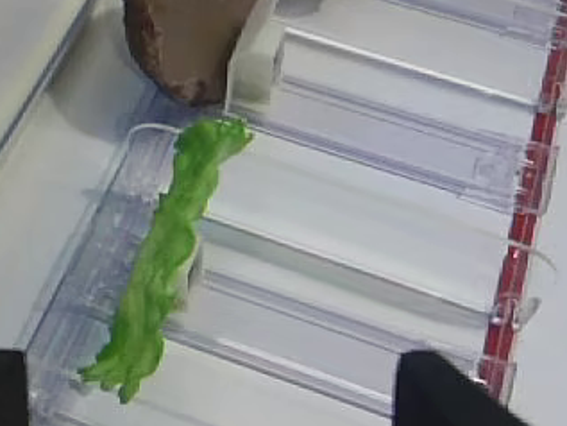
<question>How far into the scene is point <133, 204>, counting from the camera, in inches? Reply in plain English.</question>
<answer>The camera is separated from point <133, 204> by 15.1in.</answer>
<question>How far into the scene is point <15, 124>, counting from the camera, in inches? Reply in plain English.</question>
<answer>The camera is separated from point <15, 124> by 15.4in.</answer>
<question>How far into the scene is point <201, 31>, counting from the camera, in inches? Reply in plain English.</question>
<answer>The camera is separated from point <201, 31> by 14.9in.</answer>
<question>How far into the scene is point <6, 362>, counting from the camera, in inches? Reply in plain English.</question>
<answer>The camera is separated from point <6, 362> by 4.3in.</answer>
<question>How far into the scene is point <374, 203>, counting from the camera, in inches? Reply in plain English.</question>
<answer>The camera is separated from point <374, 203> by 15.7in.</answer>
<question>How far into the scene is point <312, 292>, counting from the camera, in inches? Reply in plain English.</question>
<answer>The camera is separated from point <312, 292> by 14.7in.</answer>
